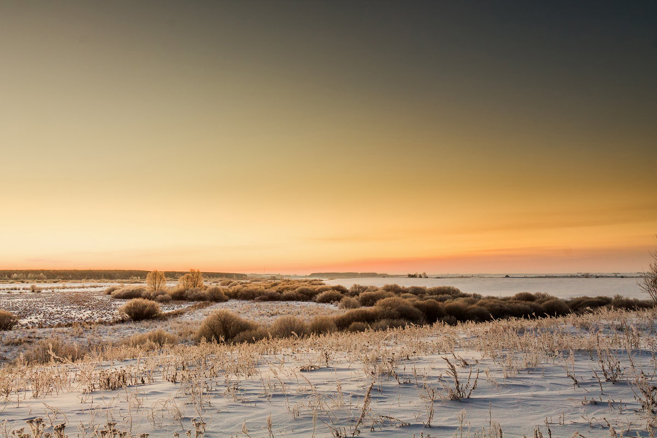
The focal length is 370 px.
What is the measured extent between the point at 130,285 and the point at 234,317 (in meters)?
52.2

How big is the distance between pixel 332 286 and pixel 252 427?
49.0 metres

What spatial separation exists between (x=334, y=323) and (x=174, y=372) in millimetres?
11950

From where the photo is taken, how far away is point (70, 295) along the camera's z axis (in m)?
42.5

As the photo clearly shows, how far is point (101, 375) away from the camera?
6.35 metres

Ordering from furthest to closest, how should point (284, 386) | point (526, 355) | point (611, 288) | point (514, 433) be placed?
point (611, 288), point (526, 355), point (284, 386), point (514, 433)

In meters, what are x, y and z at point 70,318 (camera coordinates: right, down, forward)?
(-16.86, 6.52, 24.33)

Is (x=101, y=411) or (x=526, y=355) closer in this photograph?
(x=101, y=411)

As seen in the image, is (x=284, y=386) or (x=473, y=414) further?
(x=284, y=386)

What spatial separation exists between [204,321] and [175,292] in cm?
2963

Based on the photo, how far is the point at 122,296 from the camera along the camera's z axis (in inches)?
1704

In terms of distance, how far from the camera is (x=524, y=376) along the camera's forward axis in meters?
5.18

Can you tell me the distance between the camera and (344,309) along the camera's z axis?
2936 centimetres

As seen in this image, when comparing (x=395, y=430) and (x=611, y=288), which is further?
(x=611, y=288)

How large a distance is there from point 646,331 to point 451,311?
14800 millimetres

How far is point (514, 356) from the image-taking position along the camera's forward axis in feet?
21.3

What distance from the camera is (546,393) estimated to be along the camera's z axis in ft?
14.2

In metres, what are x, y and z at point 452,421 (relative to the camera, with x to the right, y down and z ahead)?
(1.17, 1.91, 3.52)

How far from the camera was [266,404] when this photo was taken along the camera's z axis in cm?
443

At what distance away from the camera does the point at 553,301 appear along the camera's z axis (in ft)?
86.5

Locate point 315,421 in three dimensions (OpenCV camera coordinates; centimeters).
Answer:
(-12, 186, 343)

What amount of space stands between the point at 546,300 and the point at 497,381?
27.2 m

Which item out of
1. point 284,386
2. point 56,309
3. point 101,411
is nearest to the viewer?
point 101,411
